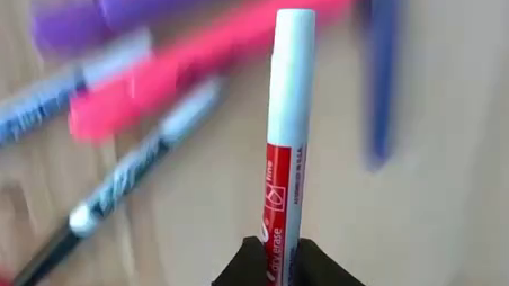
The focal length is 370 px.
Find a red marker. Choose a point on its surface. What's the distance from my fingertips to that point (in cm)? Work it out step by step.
Where the fingertips would meet: pixel (284, 260), depth: about 11.0 cm
Red marker: pixel (149, 86), depth: about 14.2 cm
Forward = object depth - fingertip depth = 14.2 - 11.0 = 3.2 cm
Right of the fingertips: about -5.0 cm
Down from the fingertips: about -6.2 cm
Distance = sqrt(forward^2 + right^2 + down^2) = sqrt(3.2^2 + (-5.0)^2 + (-6.2)^2) = 8.6 cm
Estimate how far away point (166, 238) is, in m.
0.181
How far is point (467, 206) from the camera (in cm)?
19.4
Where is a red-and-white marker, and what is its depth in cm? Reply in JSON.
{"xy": [291, 64], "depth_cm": 7.8}
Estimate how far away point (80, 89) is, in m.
0.145
